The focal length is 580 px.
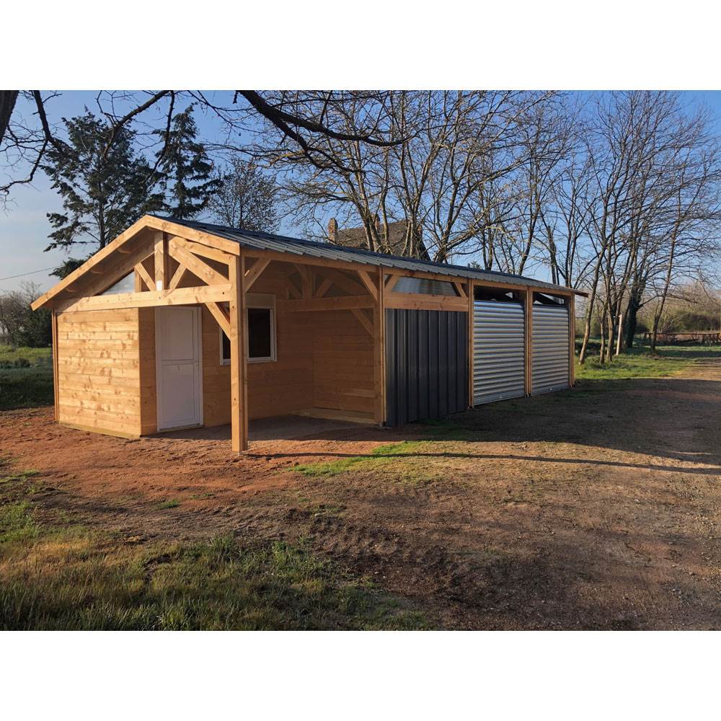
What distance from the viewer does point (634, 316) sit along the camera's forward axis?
121ft

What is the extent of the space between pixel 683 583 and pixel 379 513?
2.38 meters

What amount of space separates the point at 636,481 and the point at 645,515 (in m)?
1.23

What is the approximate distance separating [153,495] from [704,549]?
4.94 metres

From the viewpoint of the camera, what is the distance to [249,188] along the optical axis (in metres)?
24.5

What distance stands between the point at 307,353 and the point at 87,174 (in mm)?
5196

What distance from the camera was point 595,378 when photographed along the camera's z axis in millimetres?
18828

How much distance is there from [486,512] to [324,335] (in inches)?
267

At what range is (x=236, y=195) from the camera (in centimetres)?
2628

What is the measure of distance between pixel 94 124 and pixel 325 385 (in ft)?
19.9

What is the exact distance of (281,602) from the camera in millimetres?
3305

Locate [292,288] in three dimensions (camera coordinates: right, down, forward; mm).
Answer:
(-1322, -1392, 11234)

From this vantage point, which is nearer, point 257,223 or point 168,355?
point 168,355

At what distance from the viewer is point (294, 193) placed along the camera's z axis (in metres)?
19.4

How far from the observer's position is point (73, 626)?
9.75ft

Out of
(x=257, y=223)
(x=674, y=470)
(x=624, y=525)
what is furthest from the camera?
(x=257, y=223)

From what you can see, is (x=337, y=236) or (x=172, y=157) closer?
(x=172, y=157)

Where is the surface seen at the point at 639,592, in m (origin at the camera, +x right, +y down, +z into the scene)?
(1.70, 1.42, 3.54)

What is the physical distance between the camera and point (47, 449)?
868 centimetres

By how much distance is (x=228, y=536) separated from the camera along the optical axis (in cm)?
453

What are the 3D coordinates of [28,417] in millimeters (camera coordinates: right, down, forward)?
(-6825, 1178, 11898)

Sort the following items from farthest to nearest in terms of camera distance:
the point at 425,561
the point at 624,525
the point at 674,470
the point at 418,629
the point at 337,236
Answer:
the point at 337,236 → the point at 674,470 → the point at 624,525 → the point at 425,561 → the point at 418,629
